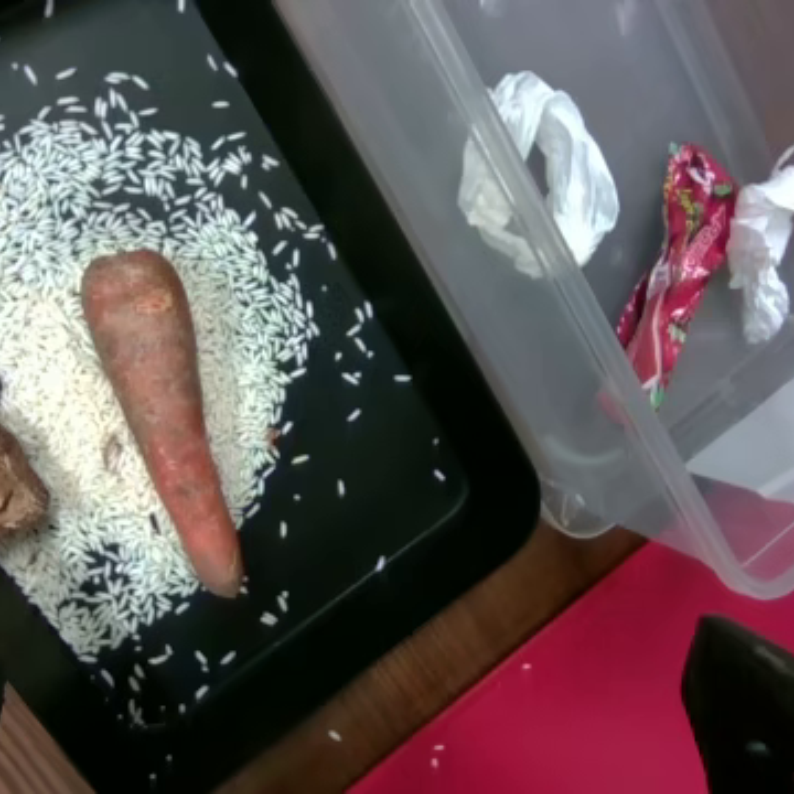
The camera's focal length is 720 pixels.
What's the left-right and up-down distance between where the gripper is pointing and the carrot at (133, 290)? Tell me briefly. Answer: 6.6 cm left and 0.3 cm up in the gripper frame.
Would the gripper still be short of the carrot at (133, 290) after advancing 30 cm in the direction it points? Answer yes or no. Answer: no
